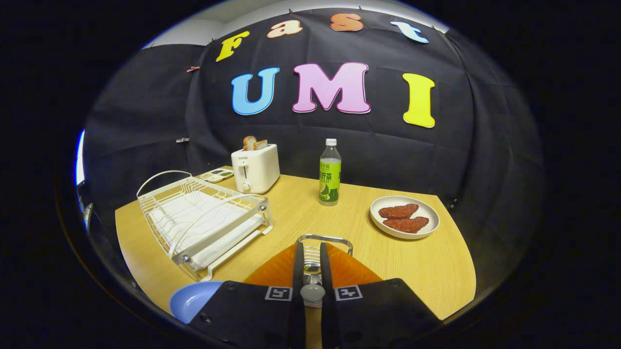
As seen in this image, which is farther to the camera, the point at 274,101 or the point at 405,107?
the point at 274,101

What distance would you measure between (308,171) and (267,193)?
27.1 centimetres

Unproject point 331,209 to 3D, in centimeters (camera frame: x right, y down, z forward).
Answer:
(6.0, 11.2, 44.3)

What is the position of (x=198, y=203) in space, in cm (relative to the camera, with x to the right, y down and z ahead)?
(-37.4, 10.7, 43.3)

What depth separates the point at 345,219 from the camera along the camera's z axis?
39.0 centimetres

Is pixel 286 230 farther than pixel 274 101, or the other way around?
pixel 274 101

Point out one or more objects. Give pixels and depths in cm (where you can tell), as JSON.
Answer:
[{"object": "green drink bottle", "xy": [330, 173], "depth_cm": 42.5}, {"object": "light wooden table", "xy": [299, 213], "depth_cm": 42.8}, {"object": "shiny metal spoon", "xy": [312, 290]}, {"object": "white wire dish rack", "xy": [201, 218]}, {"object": "wire handle", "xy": [350, 246]}, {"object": "blue round plate", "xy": [189, 300]}]

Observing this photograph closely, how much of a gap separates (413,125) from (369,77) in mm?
300

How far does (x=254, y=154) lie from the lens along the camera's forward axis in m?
0.477

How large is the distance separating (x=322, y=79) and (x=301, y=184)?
21.10 inches

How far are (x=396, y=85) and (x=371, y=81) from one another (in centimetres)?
11.2

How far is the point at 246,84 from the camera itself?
695 millimetres

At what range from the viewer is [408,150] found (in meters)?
0.591

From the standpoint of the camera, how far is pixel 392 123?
577mm

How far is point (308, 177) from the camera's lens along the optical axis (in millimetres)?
764

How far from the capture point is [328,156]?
422mm

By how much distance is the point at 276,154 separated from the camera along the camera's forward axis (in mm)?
626

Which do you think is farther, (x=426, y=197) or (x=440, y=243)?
(x=426, y=197)
